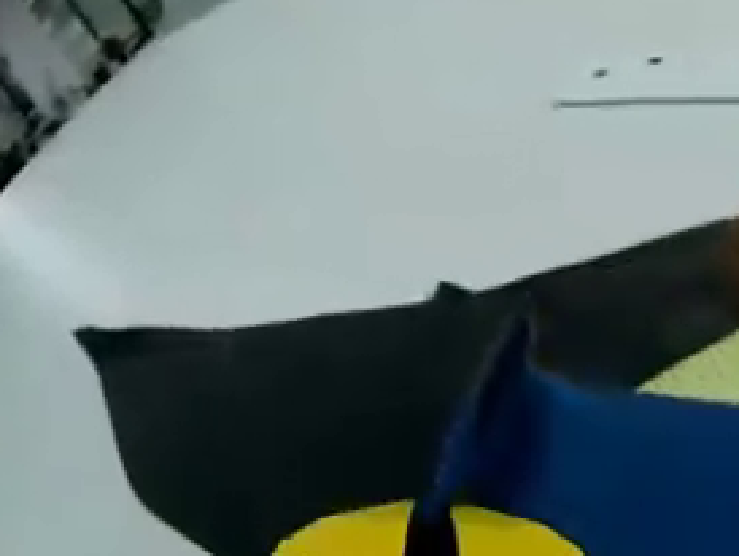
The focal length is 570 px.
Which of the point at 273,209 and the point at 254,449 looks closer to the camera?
the point at 254,449

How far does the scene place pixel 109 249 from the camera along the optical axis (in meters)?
0.537

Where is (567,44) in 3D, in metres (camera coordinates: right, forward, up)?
(0.135, 0.353, 0.160)

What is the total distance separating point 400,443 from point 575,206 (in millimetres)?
133

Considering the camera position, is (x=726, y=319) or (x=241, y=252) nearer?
(x=726, y=319)

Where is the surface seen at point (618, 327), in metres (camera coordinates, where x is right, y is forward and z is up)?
(0.092, 0.198, -0.020)

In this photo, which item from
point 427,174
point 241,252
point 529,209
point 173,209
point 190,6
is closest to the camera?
point 529,209

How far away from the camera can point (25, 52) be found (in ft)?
14.232

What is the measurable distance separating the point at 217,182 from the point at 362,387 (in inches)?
12.22

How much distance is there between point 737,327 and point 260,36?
2.699 feet

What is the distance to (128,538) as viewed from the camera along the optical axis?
0.256 meters

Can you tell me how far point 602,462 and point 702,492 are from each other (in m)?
0.034

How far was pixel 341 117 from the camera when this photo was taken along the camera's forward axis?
44.9 cm

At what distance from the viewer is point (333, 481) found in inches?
8.67

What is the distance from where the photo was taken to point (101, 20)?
465.3cm

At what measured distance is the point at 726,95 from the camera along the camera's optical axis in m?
0.243

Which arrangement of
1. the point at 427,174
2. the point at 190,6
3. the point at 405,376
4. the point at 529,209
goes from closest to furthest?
the point at 405,376 → the point at 529,209 → the point at 427,174 → the point at 190,6

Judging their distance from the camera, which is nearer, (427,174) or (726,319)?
(726,319)

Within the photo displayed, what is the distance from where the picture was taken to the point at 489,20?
0.442 metres

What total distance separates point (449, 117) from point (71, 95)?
5457mm

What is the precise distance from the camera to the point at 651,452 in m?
0.159

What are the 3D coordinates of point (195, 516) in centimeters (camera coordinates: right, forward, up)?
(-8.3, 24.4, -11.2)

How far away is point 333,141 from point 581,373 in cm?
28.9
